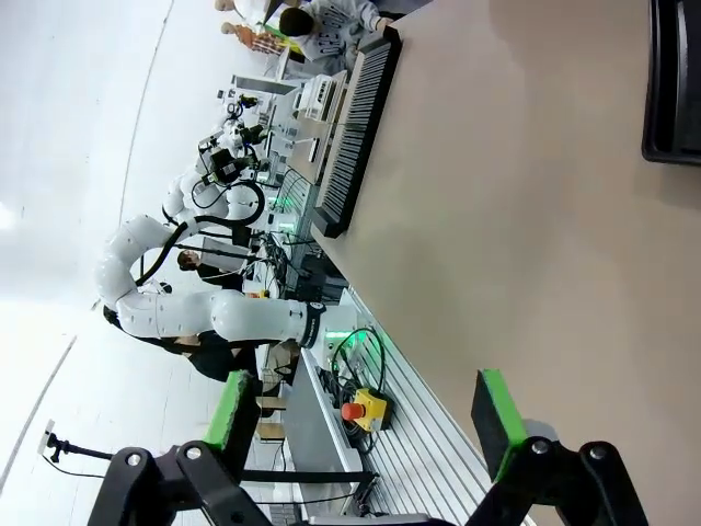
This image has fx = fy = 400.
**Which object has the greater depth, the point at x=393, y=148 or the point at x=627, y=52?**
point at x=393, y=148

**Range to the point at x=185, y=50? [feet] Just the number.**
12.8

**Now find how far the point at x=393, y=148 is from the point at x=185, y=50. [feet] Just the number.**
14.8

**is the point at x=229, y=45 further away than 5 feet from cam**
Yes.

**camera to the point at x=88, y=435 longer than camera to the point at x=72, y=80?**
No.

